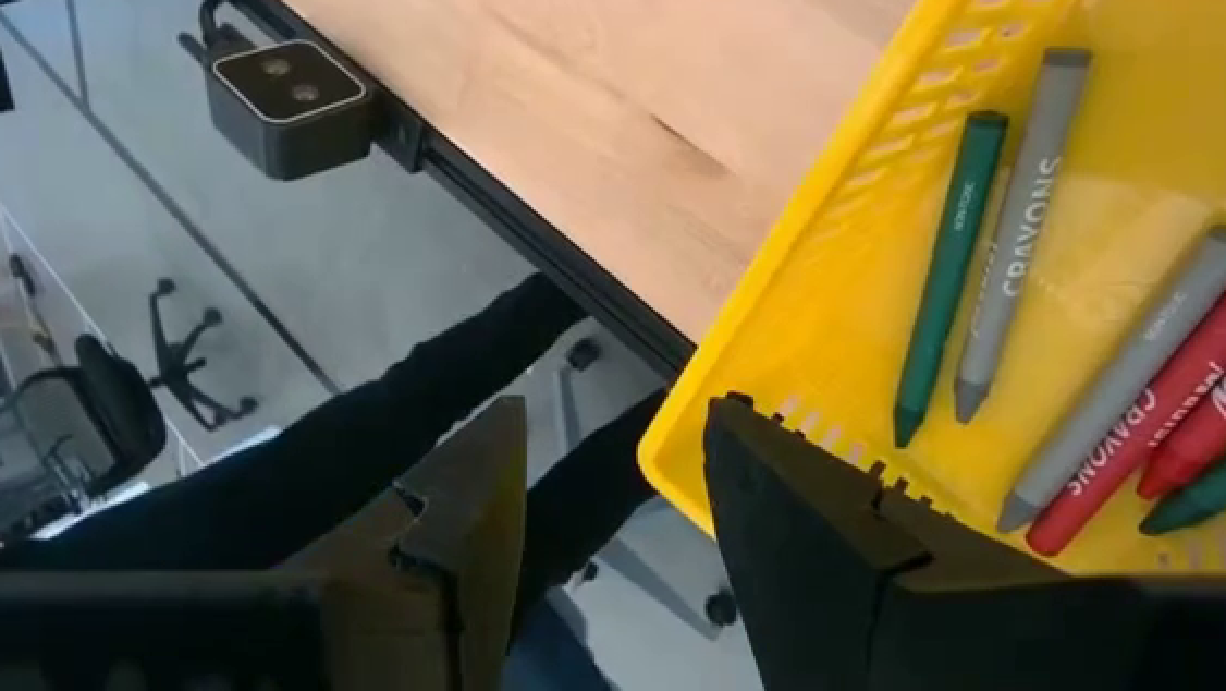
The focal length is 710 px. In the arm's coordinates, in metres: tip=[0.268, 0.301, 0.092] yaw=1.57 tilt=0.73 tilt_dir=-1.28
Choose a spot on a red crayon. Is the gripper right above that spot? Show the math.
Red crayon: at (1222, 338)
Going straight down, the gripper lands at: (772, 296)
Gap right in the image ~ 0.070 m
Gap up in the image ~ -0.002 m
Image right, in the arm's axes = (cos(yaw), sin(yaw)) = (cos(1.57), sin(1.57)) = (0.001, 1.000)
Image up, in the arm's axes = (-sin(yaw), cos(yaw)) = (-1.000, 0.001)
Move = gap right * image right + gap up * image up = 0.070 * (0.001, 1.000) + (-0.002) * (-1.000, 0.001) = (0.002, 0.070) m
Target = tip + move = (0.268, 0.301) + (0.002, 0.070) = (0.270, 0.371) m
Distance to move = sqrt(0.002**2 + 0.070**2) = 0.070 m
Lined up (within 0.02 m)? 0.070 >= 0.02, so no
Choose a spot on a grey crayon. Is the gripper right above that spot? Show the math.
Grey crayon: at (1218, 258)
Going straight down, the gripper lands at: (772, 296)
Gap right in the image ~ 0.064 m
Gap up in the image ~ 0.013 m
Image right, in the arm's axes = (cos(yaw), sin(yaw)) = (cos(1.57), sin(1.57)) = (0.001, 1.000)
Image up, in the arm's axes = (-sin(yaw), cos(yaw)) = (-1.000, 0.001)
Move = gap right * image right + gap up * image up = 0.064 * (0.001, 1.000) + 0.013 * (-1.000, 0.001) = (-0.013, 0.064) m
Target = tip + move = (0.268, 0.301) + (-0.013, 0.064) = (0.255, 0.365) m
Distance to move = sqrt((-0.013)**2 + 0.064**2) = 0.065 m
Lined up (within 0.02 m)? 0.065 >= 0.02, so no
